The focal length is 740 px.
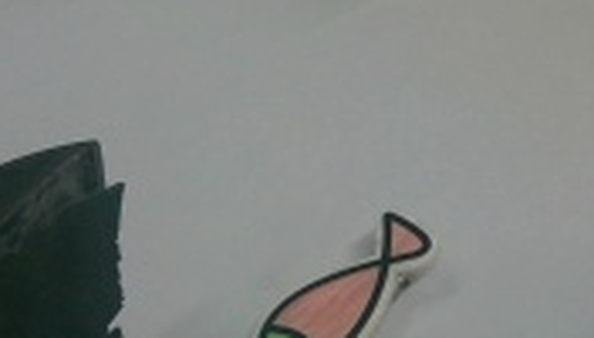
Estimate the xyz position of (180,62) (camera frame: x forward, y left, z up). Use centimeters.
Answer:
(25.5, 3.8, 3.6)

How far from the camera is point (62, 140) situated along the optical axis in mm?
230

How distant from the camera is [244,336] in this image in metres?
0.178

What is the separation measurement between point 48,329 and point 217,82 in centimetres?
17.6

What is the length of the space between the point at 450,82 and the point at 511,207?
5.8cm

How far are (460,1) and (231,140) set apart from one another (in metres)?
0.114

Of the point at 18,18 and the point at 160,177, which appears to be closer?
the point at 160,177

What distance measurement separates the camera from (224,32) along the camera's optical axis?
26.8cm

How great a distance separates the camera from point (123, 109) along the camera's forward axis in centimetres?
23.9

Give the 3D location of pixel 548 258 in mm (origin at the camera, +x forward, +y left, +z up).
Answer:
(189, -67, -24)

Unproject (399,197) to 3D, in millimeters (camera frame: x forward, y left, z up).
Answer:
(207, -30, -8)

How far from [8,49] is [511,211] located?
0.581 ft

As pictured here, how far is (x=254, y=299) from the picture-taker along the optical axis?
18.5 cm

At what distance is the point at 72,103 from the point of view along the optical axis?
0.792 feet

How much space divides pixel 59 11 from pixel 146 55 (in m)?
0.044

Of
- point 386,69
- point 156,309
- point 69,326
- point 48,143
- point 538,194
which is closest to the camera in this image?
point 69,326

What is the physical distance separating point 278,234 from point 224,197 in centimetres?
2.1

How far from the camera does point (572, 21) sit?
0.880 ft

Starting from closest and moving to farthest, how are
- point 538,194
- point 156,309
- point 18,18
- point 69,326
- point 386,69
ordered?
point 69,326 < point 156,309 < point 538,194 < point 386,69 < point 18,18

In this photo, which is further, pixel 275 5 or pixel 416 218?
pixel 275 5

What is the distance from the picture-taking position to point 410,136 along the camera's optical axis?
0.225 meters

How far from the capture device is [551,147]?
21.9 centimetres

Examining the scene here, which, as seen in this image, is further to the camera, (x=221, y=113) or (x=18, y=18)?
(x=18, y=18)
